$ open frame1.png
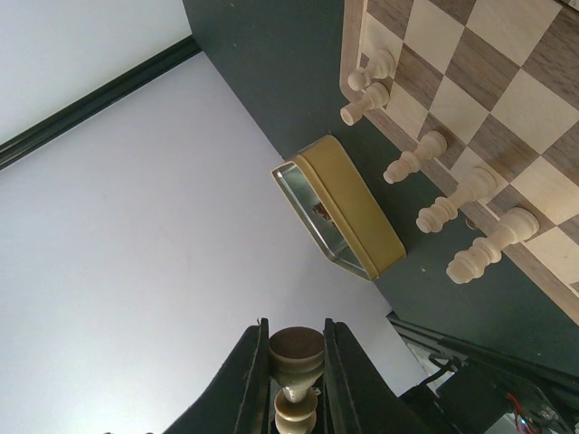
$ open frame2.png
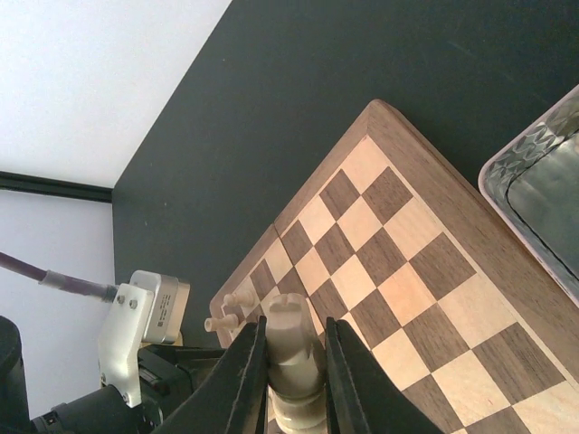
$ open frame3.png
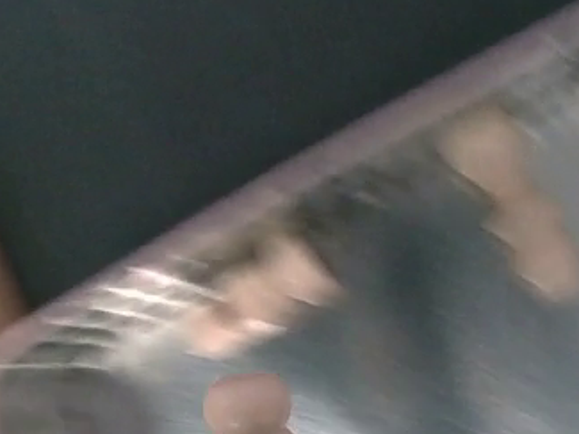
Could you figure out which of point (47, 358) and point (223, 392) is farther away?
point (47, 358)
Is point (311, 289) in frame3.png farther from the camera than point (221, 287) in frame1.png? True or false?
false
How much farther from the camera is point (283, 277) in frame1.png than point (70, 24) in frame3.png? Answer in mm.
514
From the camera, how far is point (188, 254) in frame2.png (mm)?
509
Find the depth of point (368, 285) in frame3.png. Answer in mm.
181
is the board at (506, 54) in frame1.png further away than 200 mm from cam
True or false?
false
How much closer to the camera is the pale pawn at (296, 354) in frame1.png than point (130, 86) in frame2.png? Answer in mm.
559
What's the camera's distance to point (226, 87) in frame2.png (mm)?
484
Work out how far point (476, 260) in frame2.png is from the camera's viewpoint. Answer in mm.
198
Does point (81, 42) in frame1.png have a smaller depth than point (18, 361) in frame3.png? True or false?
false
